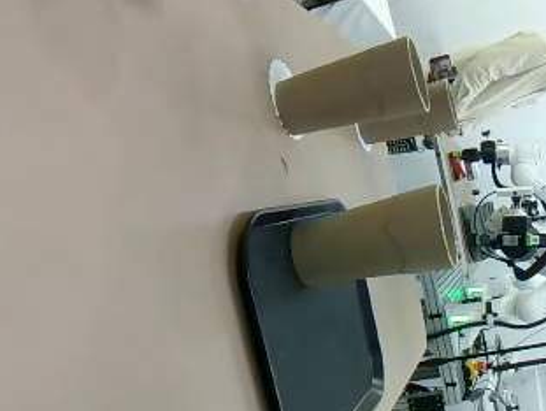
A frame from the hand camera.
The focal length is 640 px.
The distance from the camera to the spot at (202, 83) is 55.6 cm.
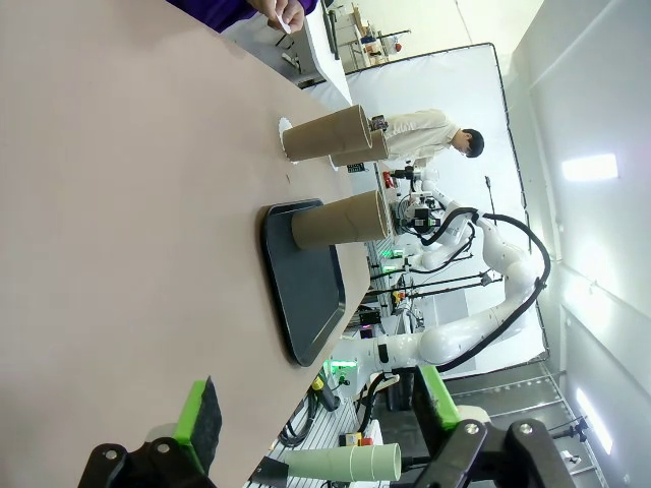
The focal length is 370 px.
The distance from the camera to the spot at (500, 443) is 9.4 cm.
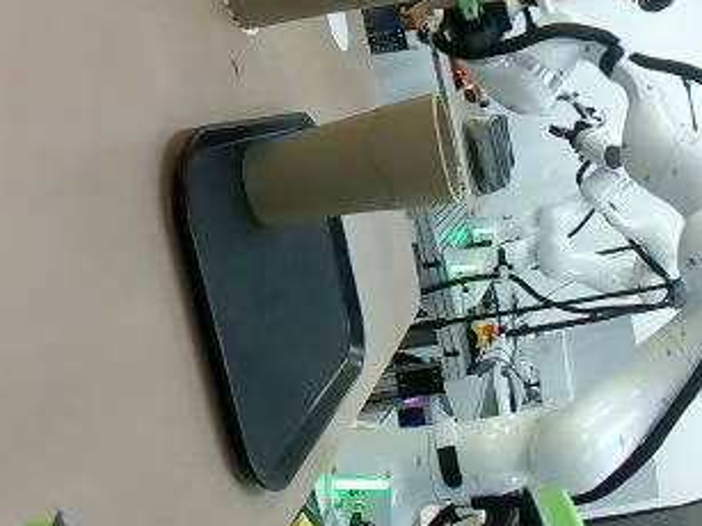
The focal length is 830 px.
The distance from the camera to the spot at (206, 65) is 62.6 cm.
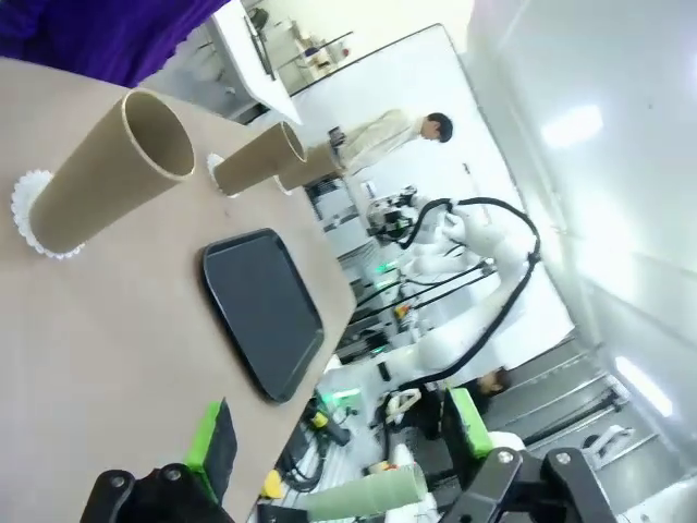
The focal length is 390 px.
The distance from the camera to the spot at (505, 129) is 375.0 cm.
